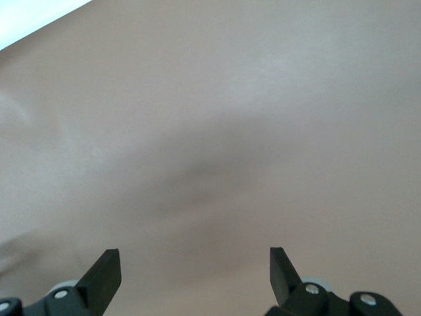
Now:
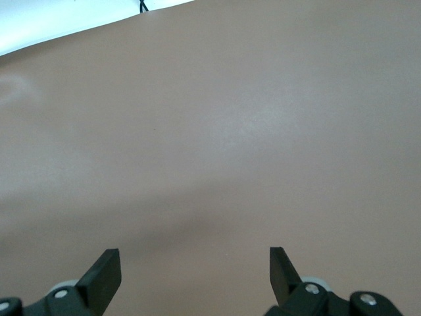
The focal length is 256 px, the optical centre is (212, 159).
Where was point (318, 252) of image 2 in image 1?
[378, 255]
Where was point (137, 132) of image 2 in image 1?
[145, 141]
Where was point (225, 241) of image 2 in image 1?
[266, 252]
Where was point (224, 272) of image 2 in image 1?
[268, 284]
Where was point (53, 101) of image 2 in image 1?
[43, 118]
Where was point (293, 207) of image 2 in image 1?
[344, 207]
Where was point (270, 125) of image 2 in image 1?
[308, 111]
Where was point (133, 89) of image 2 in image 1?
[130, 89]
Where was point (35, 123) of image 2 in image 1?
[30, 145]
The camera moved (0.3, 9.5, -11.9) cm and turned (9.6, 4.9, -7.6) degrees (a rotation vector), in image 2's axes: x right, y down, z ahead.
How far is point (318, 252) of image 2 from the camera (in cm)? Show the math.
Same point in image 1: (378, 255)
Lens distortion: small
With the camera's turn undone = (378, 255) rotated by (-9.6, -4.9, 7.6) degrees = (344, 322)
Shift in y = 322 - 252 = 70 px
Pixels from centre = 322 - 159 = 163 px
Depth = (focal length · move down - pixels from centre · move ahead) / shift = (256 · 9.5 - 163 · (-11.9)) / 70 = (2432 - (-1939.7)) / 70 = 4371.7 / 70 = 62.5 cm
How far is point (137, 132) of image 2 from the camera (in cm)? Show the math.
Same point in image 1: (145, 141)
Lens distortion: small
With the camera's turn undone = (145, 141) rotated by (-9.6, -4.9, 7.6) degrees = (121, 174)
Shift in y = 174 - 132 = 42 px
Pixels from centre = 174 - 159 = 15 px
Depth = (focal length · move down - pixels from centre · move ahead) / shift = (256 · 9.5 - 15 · (-11.9)) / 42 = (2432 - (-178.5)) / 42 = 2610.5 / 42 = 62.2 cm
